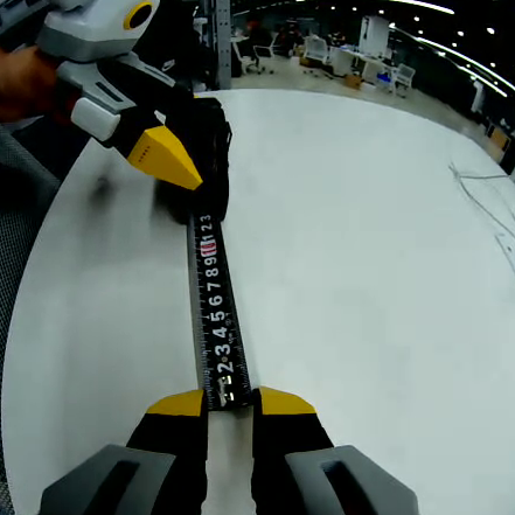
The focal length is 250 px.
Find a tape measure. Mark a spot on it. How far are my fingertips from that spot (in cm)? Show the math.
Where the fingertips would meet: pixel (239, 380), depth ≈ 12.5 cm
Tape measure: pixel (217, 332), depth ≈ 12.2 cm
Ahead = object depth - fingertip depth = 12.2 - 12.5 = -0.3 cm
Right of the fingertips ≈ -1.1 cm
Down from the fingertips ≈ -2.9 cm
Straight-line distance = sqrt(ahead^2 + right^2 + down^2) = sqrt((-0.3)^2 + (-1.1)^2 + (-2.9)^2) = 3.1 cm
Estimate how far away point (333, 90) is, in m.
2.418
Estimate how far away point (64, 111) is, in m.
0.111
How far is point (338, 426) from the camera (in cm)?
10.9
